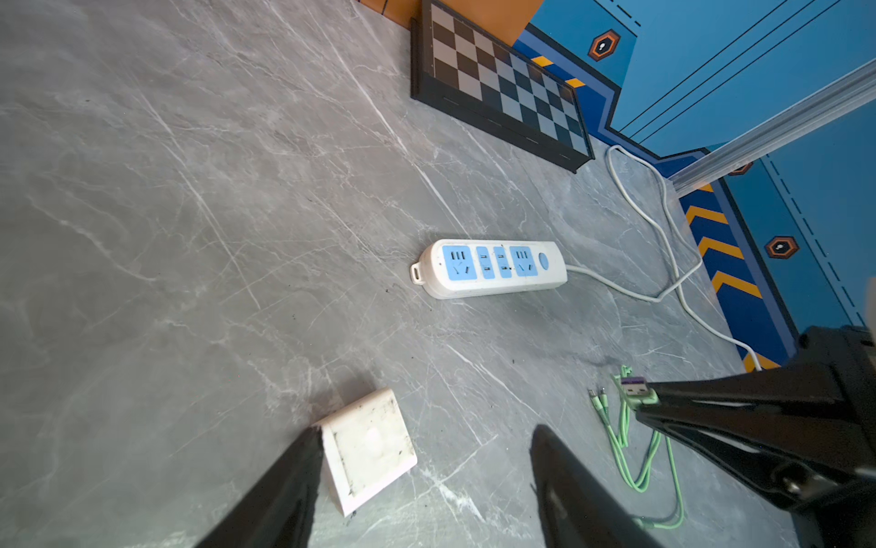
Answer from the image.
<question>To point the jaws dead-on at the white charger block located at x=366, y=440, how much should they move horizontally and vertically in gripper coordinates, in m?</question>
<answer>0.04 metres to the left, then 0.10 metres down</answer>
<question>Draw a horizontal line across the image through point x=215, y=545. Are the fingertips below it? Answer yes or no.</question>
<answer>no</answer>
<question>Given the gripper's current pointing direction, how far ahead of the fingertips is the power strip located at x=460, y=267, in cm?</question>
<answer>20 centimetres</answer>
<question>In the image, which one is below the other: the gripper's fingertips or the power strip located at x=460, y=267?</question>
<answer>the gripper's fingertips</answer>
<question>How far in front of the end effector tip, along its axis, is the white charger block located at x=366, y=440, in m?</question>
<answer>0.07 metres</answer>
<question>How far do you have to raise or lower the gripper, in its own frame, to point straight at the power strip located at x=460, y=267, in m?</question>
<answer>0.05 metres down</answer>
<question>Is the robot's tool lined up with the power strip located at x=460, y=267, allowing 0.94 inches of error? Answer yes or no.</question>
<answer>no</answer>
